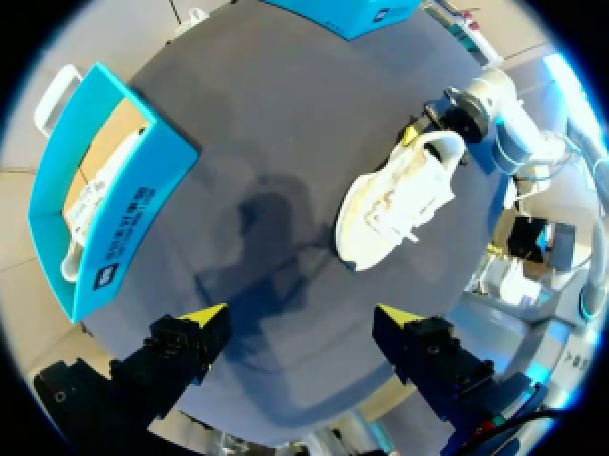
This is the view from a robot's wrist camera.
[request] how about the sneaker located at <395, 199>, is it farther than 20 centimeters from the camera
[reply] yes
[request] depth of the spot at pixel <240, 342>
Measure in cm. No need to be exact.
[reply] 32 centimeters
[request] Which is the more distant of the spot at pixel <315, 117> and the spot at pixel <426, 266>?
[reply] the spot at pixel <426, 266>
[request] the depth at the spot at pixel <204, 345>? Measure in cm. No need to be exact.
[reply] 7 centimeters
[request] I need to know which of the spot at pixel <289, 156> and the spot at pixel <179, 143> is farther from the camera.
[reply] the spot at pixel <289, 156>
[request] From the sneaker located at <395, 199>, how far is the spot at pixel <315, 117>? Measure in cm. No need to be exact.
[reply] 19 centimeters
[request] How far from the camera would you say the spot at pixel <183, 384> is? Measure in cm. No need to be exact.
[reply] 5 centimeters
